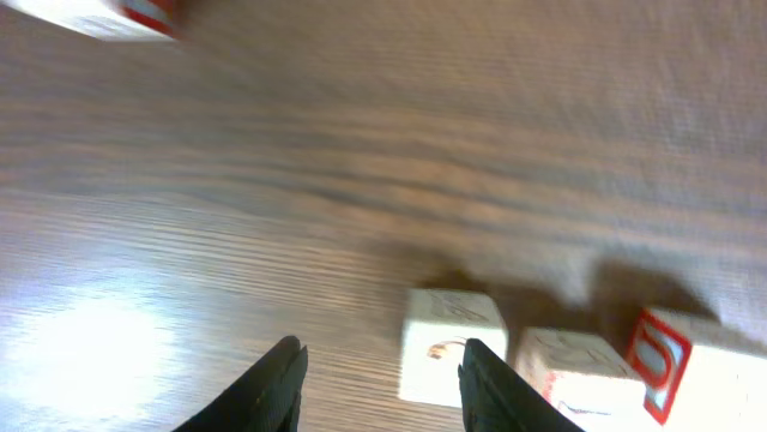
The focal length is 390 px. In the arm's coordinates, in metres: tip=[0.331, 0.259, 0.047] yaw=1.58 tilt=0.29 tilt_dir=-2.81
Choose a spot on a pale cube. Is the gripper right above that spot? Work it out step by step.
Pale cube: at (446, 340)
Going straight down, the gripper lands at: (394, 282)
Offset right in the picture ≈ 0.018 m
Offset up in the picture ≈ -0.009 m
Picture right, in the arm's axes = (cos(yaw), sin(yaw)) = (cos(1.58), sin(1.58)) = (-0.009, 1.000)
Picture up, in the arm's axes = (-sin(yaw), cos(yaw)) = (-1.000, -0.009)
Move = offset right × picture right + offset up × picture up = 0.018 × (-0.009, 1.000) + (-0.009) × (-1.000, -0.009) = (0.009, 0.018) m
New position = tip + move = (0.331, 0.259) + (0.009, 0.018) = (0.340, 0.277) m
Length of the move = √(0.009² + 0.018²) = 0.02012 m
Lined up (within 0.02 m)? 0.02012 ≥ 0.02, so no
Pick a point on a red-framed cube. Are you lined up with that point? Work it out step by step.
Red-framed cube: at (659, 352)
Going straight down, the gripper lands at: (394, 282)
Offset right in the picture ≈ 0.091 m
Offset up in the picture ≈ -0.016 m
Picture right, in the arm's axes = (cos(yaw), sin(yaw)) = (cos(1.58), sin(1.58)) = (-0.009, 1.000)
Picture up, in the arm's axes = (-sin(yaw), cos(yaw)) = (-1.000, -0.009)
Move = offset right × picture right + offset up × picture up = 0.091 × (-0.009, 1.000) + (-0.016) × (-1.000, -0.009) = (0.015, 0.091) m
New position = tip + move = (0.331, 0.259) + (0.015, 0.091) = (0.346, 0.350) m
Length of the move = √(0.015² + 0.091²) = 0.092 m
Lined up (within 0.02 m)? 0.092 ≥ 0.02, so no
